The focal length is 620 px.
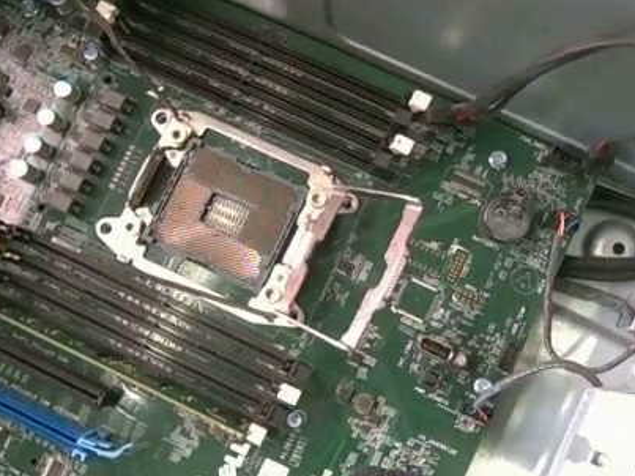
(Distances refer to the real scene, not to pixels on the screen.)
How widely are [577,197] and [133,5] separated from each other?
0.219 meters

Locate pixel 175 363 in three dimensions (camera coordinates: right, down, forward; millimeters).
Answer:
(-62, 55, 272)

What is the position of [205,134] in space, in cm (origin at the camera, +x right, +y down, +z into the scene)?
(-5.0, -4.6, 29.1)

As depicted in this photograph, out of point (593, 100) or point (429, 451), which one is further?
point (429, 451)

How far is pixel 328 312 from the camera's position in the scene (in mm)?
273

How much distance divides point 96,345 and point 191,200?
76 mm

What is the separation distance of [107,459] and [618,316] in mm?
241

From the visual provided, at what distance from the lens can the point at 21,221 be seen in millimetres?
293

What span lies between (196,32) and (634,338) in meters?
0.247

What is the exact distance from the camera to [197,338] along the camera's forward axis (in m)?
0.272

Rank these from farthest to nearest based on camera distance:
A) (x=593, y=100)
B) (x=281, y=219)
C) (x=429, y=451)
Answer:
1. (x=281, y=219)
2. (x=429, y=451)
3. (x=593, y=100)

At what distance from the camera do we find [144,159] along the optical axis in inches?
11.50

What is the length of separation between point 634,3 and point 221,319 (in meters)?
0.194

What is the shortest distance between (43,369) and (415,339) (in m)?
0.162

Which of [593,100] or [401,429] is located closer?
[593,100]

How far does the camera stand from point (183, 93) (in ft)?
0.971

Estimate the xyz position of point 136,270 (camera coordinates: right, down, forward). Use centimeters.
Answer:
(-8.1, 1.5, 28.3)

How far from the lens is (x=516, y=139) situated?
0.280 m

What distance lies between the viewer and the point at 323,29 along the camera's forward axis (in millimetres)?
287

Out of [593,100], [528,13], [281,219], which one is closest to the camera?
[528,13]

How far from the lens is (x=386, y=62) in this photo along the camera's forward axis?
284 millimetres

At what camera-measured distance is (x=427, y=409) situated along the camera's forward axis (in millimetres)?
262

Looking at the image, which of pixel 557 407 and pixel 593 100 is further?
pixel 557 407
